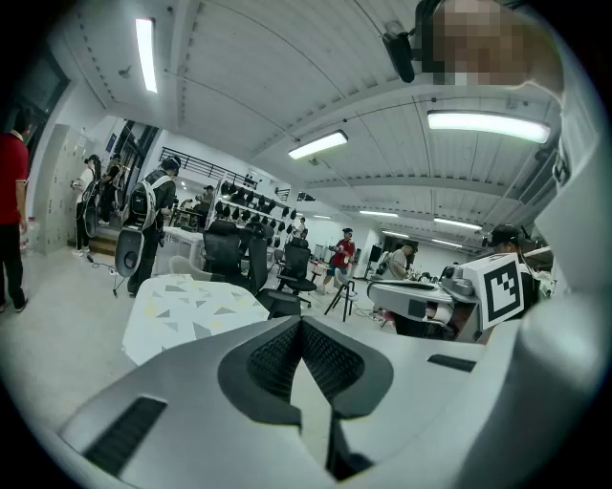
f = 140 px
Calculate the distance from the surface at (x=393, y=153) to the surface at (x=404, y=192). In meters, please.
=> 1.49 m.
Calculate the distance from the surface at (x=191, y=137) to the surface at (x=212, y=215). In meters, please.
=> 1.92 m.
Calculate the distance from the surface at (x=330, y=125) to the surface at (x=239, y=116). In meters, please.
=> 1.58 m.
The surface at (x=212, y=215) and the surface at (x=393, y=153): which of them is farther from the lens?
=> The surface at (x=212, y=215).
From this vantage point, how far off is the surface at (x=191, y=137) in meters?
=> 2.21 m.
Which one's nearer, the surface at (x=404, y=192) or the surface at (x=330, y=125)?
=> The surface at (x=330, y=125).
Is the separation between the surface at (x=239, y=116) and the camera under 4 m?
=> Yep.
